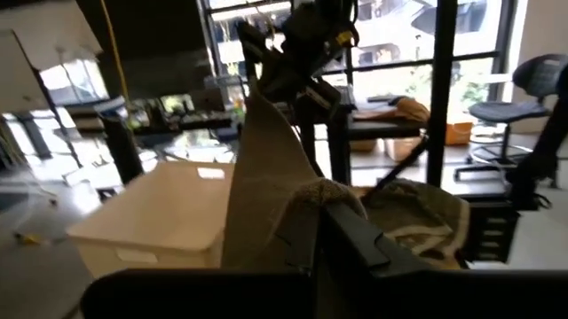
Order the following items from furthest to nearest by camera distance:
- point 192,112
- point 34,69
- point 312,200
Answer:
1. point 34,69
2. point 192,112
3. point 312,200

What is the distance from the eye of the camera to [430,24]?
2.912 meters

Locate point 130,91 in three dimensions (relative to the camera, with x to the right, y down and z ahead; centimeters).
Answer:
(-185.7, -83.4, 338.5)

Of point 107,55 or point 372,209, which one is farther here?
point 107,55

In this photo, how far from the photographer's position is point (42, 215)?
109.10 inches

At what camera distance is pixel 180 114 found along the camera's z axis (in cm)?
231.5

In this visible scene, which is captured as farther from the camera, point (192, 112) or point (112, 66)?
point (112, 66)

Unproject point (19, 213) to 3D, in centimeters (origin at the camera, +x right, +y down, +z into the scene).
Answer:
(-268.6, 51.5, 285.5)

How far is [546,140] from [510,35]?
2.658m

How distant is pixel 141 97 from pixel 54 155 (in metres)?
1.500

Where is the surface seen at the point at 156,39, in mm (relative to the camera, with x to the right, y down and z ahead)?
(-1436, -1356, 3152)

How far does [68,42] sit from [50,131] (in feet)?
3.609

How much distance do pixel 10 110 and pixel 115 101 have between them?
174.8 centimetres

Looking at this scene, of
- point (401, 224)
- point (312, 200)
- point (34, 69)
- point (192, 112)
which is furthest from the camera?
point (34, 69)

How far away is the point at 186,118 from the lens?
87.37 inches

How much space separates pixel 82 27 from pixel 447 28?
3822 mm

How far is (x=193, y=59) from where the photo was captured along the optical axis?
3.211 meters

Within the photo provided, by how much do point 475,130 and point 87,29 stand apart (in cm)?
423.2

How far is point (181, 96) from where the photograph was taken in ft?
11.026

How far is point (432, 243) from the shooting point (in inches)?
26.90

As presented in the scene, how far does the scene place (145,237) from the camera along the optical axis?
71.0cm

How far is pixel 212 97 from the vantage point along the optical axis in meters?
2.392

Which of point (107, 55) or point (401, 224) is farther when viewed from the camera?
point (107, 55)
